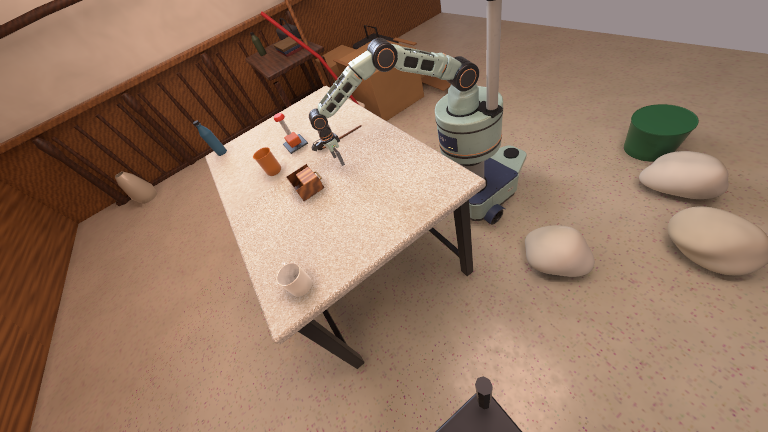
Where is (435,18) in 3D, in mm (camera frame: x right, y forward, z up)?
(820, 4547, 3145)

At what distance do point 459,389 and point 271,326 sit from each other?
997mm

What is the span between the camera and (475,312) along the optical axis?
5.332 ft

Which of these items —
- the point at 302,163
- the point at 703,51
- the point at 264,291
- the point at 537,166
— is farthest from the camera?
the point at 703,51

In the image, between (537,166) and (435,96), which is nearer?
(537,166)

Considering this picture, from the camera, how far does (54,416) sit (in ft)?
6.34

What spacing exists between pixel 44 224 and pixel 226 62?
8.636 ft

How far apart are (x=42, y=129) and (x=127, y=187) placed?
0.83m

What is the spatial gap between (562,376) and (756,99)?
2468 mm

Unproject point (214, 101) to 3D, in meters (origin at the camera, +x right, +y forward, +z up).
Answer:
(-2.128, 3.585, 1.438)

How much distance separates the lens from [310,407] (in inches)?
60.94

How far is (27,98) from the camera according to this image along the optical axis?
2735mm

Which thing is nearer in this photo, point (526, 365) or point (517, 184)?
point (526, 365)

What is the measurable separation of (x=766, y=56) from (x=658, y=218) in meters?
1.94

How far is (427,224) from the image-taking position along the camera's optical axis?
110.0 cm

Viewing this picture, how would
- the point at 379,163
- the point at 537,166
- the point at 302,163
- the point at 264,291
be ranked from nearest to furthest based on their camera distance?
the point at 264,291 → the point at 379,163 → the point at 302,163 → the point at 537,166

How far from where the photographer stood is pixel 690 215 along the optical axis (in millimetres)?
1481

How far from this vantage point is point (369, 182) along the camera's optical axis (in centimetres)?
133.2

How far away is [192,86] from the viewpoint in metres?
3.38

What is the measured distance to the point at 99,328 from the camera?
232.3cm

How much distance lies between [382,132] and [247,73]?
3006 mm

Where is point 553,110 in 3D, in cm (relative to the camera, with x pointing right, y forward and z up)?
(148.0, 249.2, 92.1)

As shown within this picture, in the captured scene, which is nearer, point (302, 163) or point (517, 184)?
point (302, 163)
